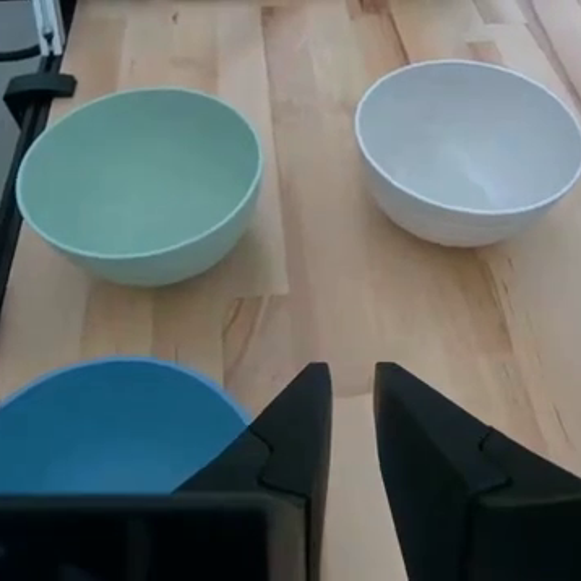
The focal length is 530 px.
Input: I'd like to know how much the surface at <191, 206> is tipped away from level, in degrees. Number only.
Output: 22
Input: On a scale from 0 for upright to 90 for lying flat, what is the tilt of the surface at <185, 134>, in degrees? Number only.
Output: 30
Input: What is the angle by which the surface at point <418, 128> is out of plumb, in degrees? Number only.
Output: 37
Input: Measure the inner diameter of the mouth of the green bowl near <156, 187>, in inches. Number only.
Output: 5.5
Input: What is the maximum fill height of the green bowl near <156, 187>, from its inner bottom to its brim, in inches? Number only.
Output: 2.5
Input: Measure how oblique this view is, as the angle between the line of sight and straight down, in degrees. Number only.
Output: 34
